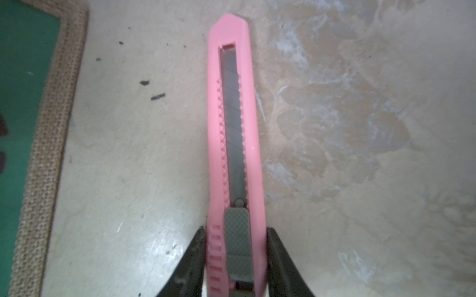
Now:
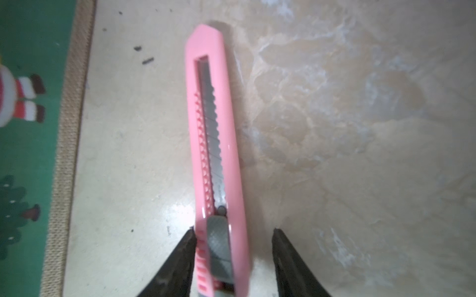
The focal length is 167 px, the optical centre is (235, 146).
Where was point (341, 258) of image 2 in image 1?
[364, 276]
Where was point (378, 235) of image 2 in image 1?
[390, 249]
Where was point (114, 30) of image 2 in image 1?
[112, 60]
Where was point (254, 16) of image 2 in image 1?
[272, 59]
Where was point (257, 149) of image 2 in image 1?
[283, 183]
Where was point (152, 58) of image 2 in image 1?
[164, 93]
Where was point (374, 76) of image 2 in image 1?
[374, 116]
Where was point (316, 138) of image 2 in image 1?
[334, 169]
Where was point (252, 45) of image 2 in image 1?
[271, 86]
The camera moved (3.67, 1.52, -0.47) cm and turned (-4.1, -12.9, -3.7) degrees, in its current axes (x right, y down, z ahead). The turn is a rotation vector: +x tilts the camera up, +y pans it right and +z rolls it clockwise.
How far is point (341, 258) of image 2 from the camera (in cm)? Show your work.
Match in image 1: (364, 276)
Lens distortion: small, but non-square pixels can throw off triangulation
Depth by eye ~ 9.2 cm
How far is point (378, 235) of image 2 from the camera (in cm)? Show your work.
Match in image 1: (390, 249)
Lens distortion: small, but non-square pixels can throw off triangulation
Depth by eye ~ 8.7 cm
